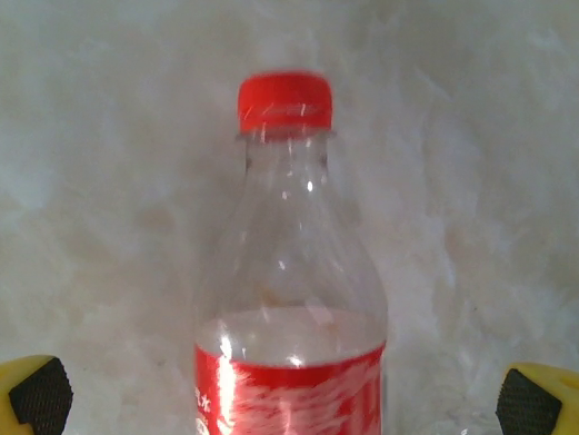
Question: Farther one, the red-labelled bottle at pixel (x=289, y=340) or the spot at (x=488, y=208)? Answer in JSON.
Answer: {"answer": "spot at (x=488, y=208)"}

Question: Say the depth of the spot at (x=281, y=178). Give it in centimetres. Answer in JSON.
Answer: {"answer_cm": 17.2}

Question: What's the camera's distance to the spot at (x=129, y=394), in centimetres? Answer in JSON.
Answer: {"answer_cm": 16.0}

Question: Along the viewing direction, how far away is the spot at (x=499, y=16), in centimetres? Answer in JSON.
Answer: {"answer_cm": 19.8}

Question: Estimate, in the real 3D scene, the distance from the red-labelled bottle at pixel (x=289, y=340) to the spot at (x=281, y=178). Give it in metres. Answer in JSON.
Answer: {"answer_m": 0.070}

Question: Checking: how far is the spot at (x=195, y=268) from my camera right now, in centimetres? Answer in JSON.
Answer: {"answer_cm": 16.6}

